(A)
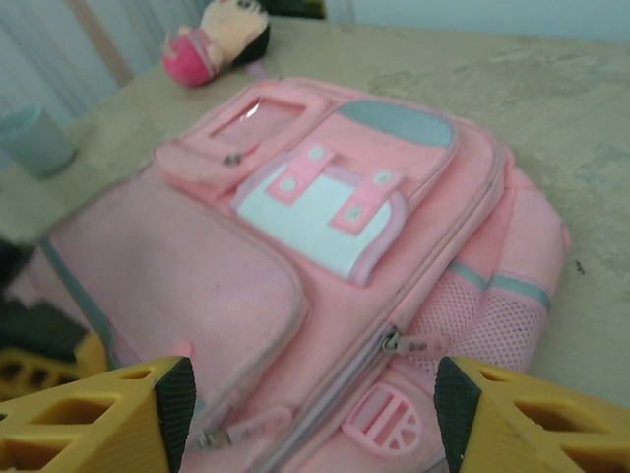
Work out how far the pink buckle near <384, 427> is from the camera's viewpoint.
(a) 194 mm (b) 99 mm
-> a
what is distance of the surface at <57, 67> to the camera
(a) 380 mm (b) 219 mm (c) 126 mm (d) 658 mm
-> d
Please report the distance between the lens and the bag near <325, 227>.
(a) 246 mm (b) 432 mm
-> a
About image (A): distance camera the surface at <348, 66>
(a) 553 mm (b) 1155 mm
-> a
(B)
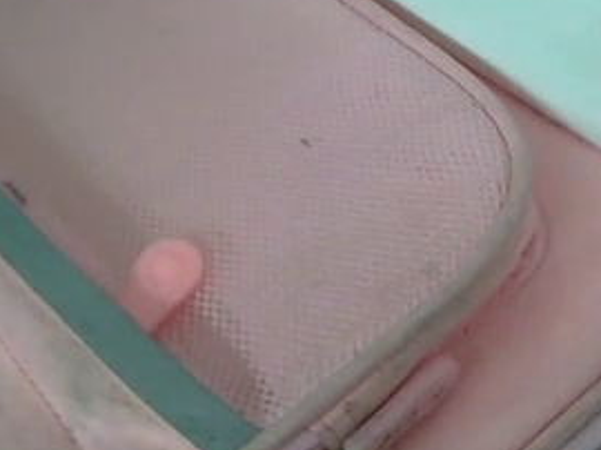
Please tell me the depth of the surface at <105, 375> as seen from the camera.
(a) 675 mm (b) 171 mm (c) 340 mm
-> b
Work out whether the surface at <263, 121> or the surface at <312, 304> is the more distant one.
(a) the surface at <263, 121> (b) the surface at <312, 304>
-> a
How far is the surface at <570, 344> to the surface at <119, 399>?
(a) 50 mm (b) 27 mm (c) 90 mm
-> c
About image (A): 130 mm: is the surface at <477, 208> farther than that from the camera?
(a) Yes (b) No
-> a
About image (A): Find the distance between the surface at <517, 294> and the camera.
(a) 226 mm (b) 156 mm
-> a
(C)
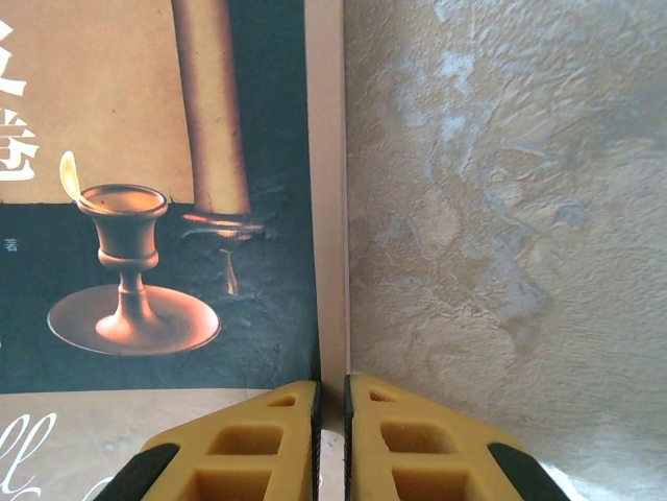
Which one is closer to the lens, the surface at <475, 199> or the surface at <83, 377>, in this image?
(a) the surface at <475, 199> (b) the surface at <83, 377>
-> a
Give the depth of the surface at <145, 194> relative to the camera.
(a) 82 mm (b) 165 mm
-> a
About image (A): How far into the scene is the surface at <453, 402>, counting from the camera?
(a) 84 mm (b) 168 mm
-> a
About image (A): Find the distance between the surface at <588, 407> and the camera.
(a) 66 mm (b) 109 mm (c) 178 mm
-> a
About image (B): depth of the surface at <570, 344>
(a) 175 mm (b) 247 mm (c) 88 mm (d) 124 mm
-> a
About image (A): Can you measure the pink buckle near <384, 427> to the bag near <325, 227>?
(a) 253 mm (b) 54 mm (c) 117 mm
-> c
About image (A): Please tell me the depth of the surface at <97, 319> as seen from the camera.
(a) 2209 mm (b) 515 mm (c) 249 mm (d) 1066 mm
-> c
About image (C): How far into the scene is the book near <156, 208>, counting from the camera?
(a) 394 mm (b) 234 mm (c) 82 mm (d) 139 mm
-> c
